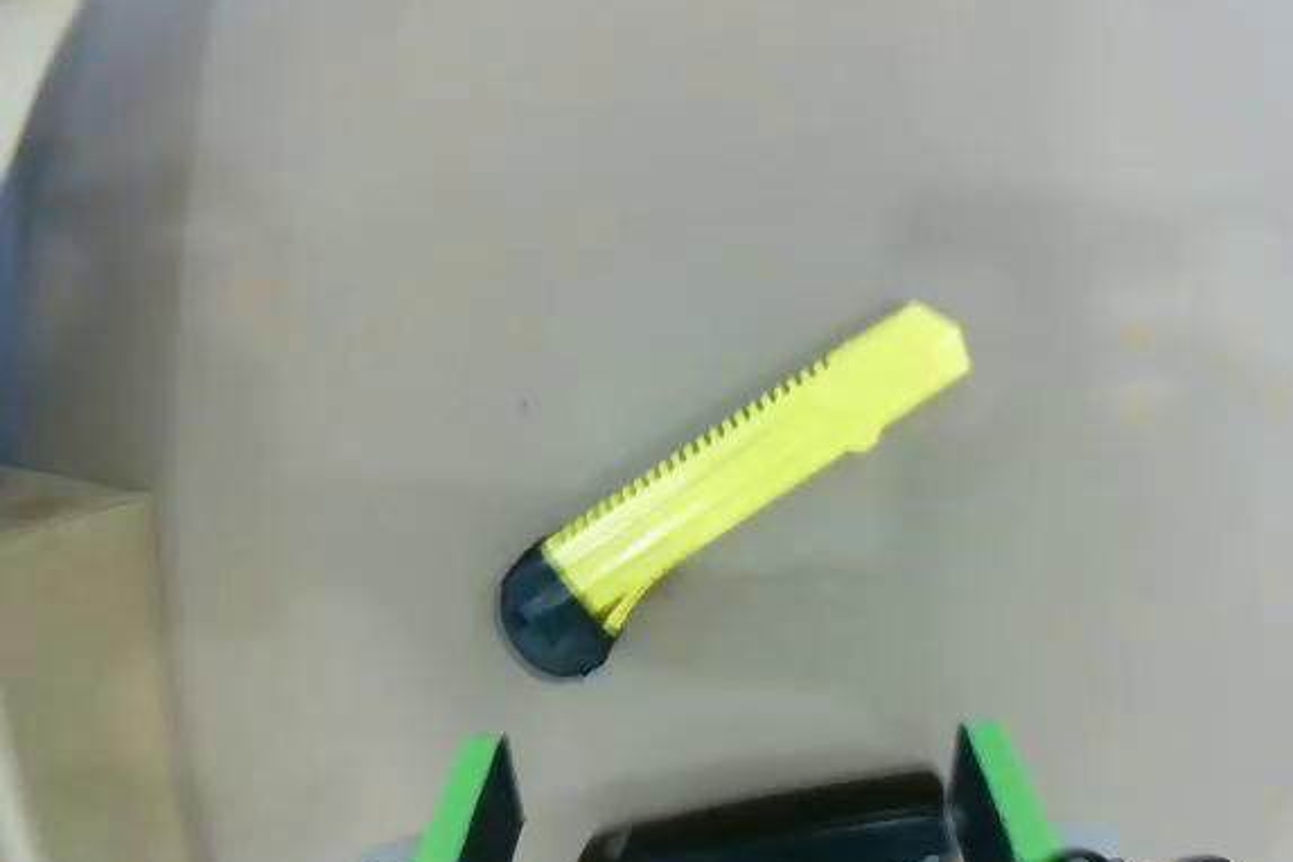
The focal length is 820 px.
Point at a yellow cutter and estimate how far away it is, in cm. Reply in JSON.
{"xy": [574, 587], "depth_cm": 21.4}
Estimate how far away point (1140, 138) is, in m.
0.186
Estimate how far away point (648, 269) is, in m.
0.209
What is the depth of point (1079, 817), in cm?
22.7
